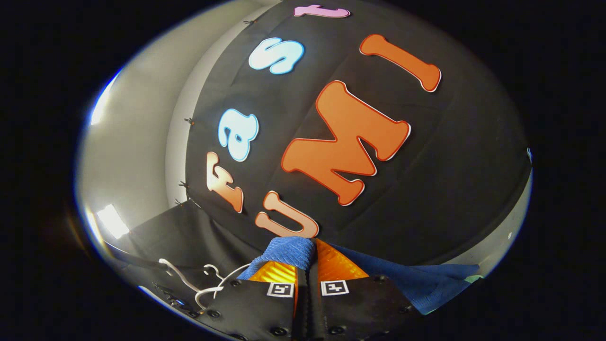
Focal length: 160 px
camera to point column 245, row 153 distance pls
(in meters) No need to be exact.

Roughly 0.60 m from the viewpoint.

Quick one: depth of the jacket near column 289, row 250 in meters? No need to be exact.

0.11 m or so.

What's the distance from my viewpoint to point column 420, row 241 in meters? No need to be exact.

0.51 m or so.

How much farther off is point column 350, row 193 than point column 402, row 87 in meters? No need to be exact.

Point column 350, row 193 sits 0.19 m further back.

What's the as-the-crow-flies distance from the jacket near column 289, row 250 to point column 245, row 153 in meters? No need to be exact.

They're about 0.57 m apart.

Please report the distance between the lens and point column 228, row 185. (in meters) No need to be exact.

Somewhere near 0.70 m.

